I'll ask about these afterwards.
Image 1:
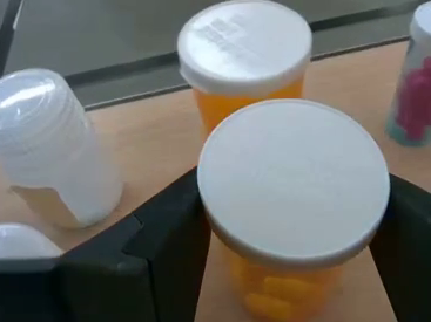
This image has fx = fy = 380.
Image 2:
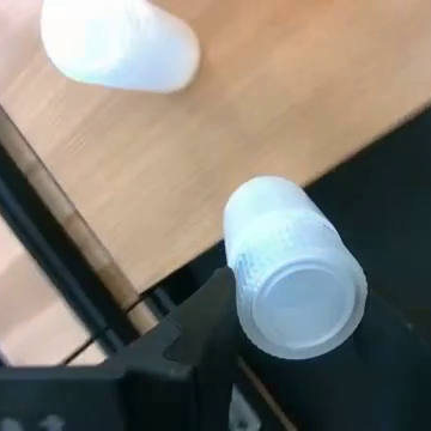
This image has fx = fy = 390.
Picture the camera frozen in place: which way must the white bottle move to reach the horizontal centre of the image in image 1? right
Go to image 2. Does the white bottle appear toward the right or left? right
